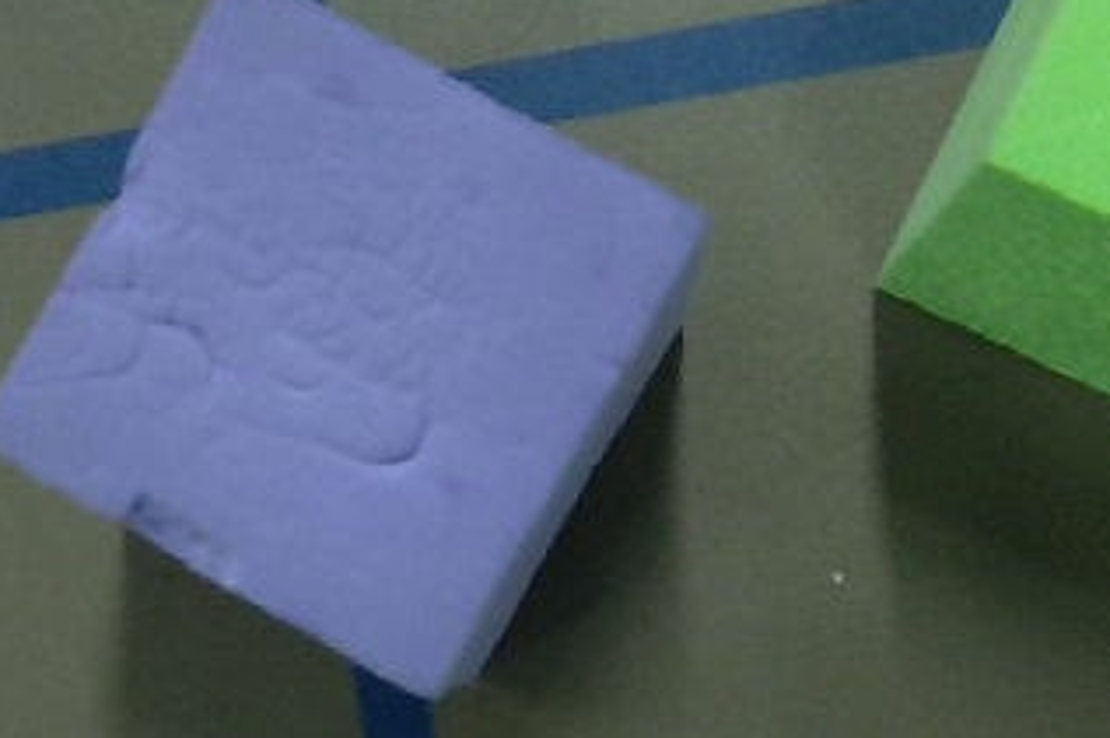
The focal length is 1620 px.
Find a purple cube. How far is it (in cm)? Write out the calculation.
Position in the image: (344, 348)
Opposite edges: (214, 580), (482, 97)
Size in pixels = √((482 − 214)² + (580 − 97)²) = 552 px
Physical size ≈ 5.9 cm
Depth = focal length × physical size / size in pixels = 1620 × 5.9 / 552 = 17.3 cm
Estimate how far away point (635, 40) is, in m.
0.230
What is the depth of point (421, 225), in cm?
17.2
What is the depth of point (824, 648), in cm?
22.1
